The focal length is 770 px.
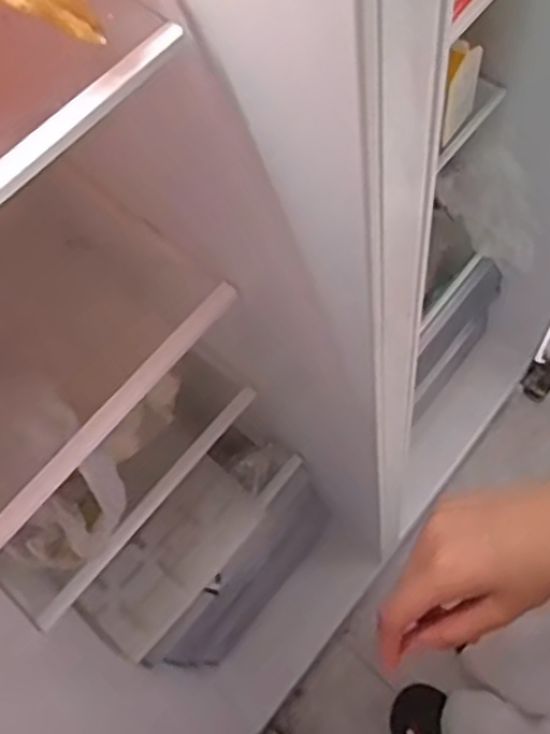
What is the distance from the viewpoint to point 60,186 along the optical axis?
21.76 inches

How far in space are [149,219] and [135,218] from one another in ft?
0.033

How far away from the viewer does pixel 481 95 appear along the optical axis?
2.859ft

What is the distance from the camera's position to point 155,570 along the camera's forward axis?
909 mm

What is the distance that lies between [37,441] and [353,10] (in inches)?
16.89

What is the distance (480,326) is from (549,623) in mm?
660

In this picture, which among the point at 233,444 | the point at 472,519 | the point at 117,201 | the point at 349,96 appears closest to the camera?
the point at 349,96

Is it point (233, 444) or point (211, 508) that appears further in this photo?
point (233, 444)

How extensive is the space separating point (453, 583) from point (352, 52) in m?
0.287

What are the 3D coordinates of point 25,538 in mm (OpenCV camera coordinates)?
(-220, 149, 724)

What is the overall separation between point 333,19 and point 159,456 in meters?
0.817

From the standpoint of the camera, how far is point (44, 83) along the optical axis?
0.865 ft

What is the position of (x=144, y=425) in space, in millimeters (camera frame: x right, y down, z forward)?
(-125, 54, 769)

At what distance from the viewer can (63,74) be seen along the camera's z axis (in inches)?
10.38

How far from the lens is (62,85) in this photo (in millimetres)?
262

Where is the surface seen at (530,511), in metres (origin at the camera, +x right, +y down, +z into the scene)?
(0.135, 0.075, 0.412)

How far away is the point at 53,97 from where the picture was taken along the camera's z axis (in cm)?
26.0

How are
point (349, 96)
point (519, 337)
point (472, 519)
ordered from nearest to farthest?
point (349, 96) → point (472, 519) → point (519, 337)

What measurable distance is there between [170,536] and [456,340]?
0.655 meters

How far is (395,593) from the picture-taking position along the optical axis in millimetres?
438

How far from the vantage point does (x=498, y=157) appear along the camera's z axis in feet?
3.034

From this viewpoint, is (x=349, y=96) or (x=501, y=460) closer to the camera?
(x=349, y=96)

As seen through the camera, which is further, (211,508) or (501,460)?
(501,460)
